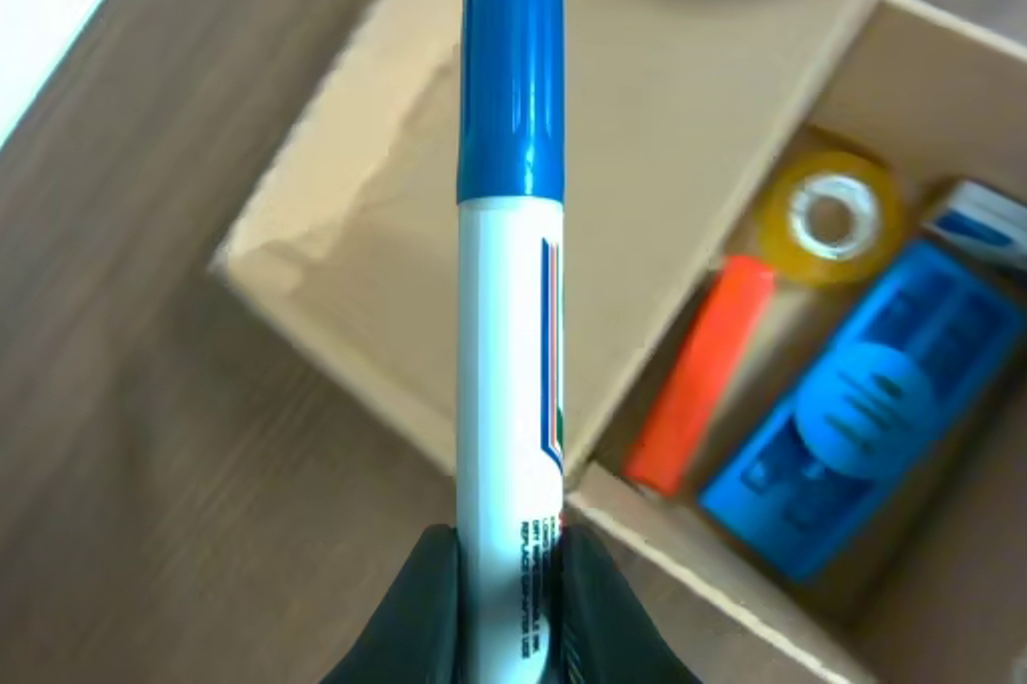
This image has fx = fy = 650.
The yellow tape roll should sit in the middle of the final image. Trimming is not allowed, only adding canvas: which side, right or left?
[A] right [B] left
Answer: A
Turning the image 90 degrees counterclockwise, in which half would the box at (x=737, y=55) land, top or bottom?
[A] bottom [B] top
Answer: B
